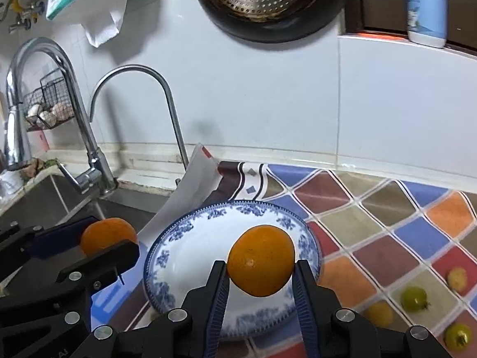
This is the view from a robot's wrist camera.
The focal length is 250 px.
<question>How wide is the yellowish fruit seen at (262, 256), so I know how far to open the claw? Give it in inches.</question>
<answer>1.1 in.</answer>
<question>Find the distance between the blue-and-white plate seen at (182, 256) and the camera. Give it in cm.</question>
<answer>31.4 cm.</answer>
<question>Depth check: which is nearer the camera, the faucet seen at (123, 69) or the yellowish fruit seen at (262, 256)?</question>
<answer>The yellowish fruit.</answer>
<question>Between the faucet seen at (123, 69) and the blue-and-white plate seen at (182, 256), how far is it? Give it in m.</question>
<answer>0.261 m.</answer>
